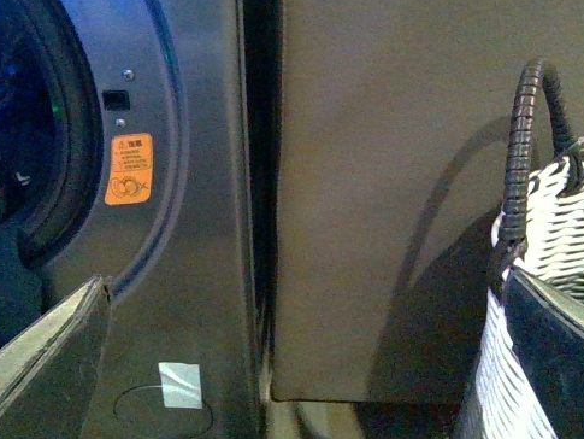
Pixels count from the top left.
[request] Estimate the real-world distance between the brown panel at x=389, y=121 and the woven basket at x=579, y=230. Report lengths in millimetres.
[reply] 151
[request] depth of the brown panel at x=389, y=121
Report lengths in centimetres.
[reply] 31.5
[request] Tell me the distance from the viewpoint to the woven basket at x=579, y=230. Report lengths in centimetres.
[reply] 32.2
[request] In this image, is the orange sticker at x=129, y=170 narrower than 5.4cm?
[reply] yes
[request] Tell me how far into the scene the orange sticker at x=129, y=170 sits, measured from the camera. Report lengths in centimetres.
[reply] 33.8
